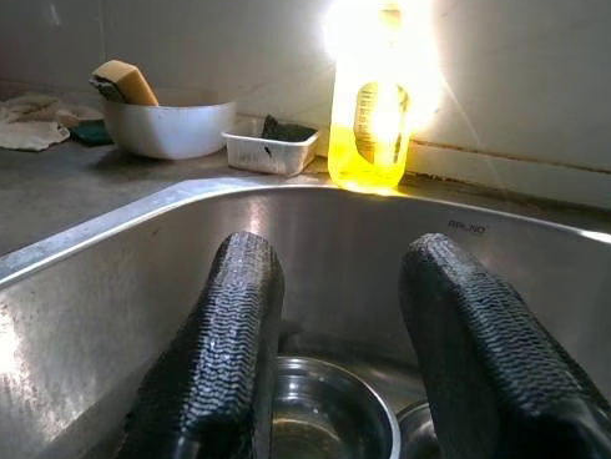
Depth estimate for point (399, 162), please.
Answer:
0.454 m.
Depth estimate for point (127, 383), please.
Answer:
0.376 m.
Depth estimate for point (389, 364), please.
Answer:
0.489 m.
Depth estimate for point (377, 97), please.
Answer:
0.424 m.
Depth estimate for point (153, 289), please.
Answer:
0.382 m.
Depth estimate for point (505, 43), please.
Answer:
0.433 m.
